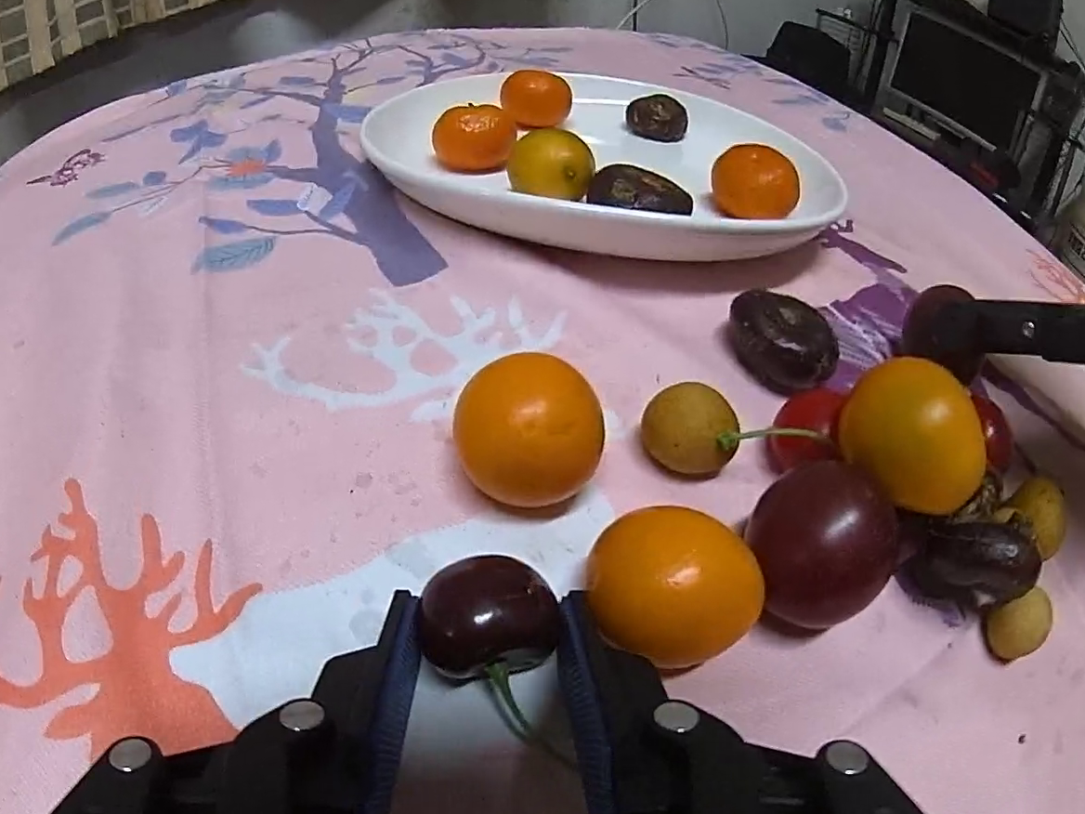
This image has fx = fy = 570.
Q1. If a push sent the longan sliding toward the dark red cherry seen at (490,616), which direction would it head from the camera's viewpoint, right or left?
A1. left

Q2. Poking the longan so it drifts away from the dark red cherry seen at (490,616): left or right side, as the camera sees it?
A2. left

Q3. In a top-to-bottom list of what's in the photo, would the dark red cherry seen at (490,616) be placed ahead of the longan?
A3. no

Q4. Scanning the photo from top to bottom, do you reach the longan before the dark red cherry seen at (490,616)?
A4. yes

